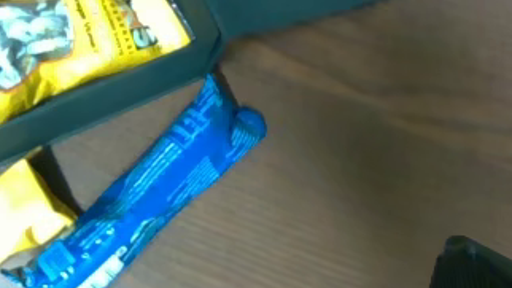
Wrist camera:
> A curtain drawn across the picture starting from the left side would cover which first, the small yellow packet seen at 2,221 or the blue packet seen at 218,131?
the small yellow packet
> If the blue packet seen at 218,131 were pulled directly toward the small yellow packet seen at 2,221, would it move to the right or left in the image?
left
